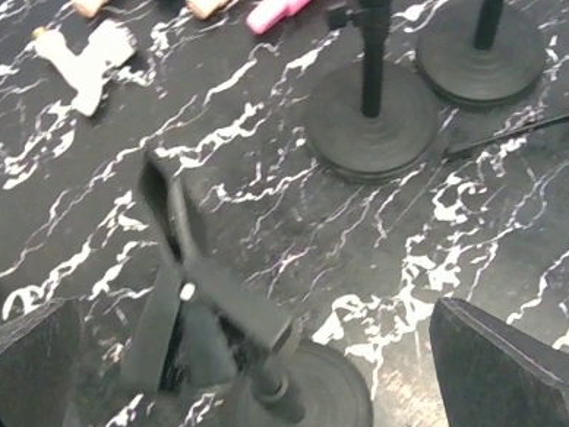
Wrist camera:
* **additional distance the spot at 225,141 beyond the spot at 5,360:** 456 millimetres
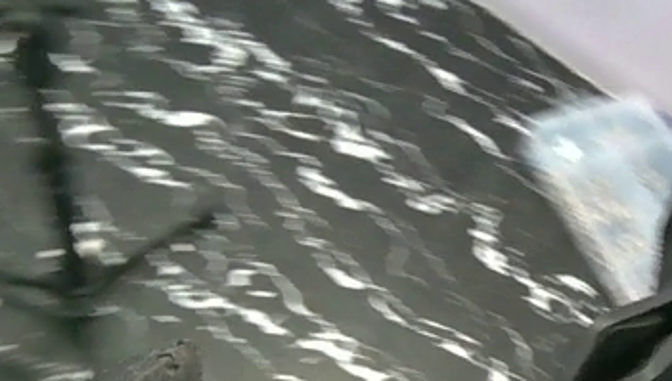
* **additional distance the spot at 194,67 beyond the spot at 362,341:** 127 millimetres
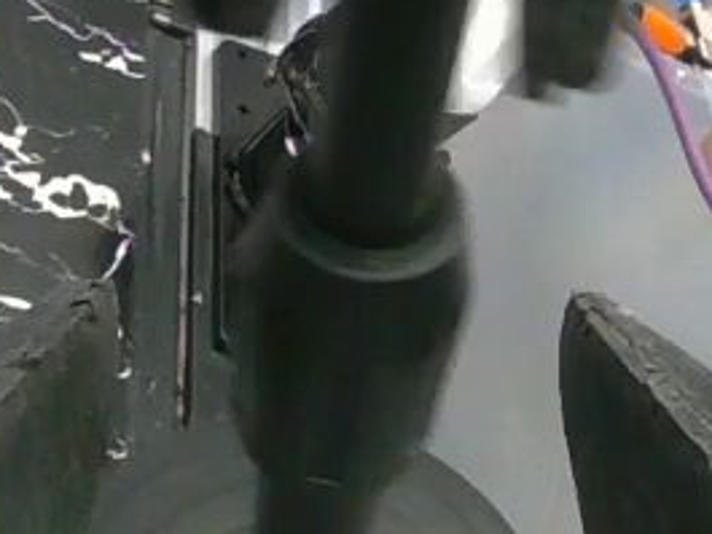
* **additional distance the spot at 63,100 beyond the spot at 423,4:** 503 millimetres
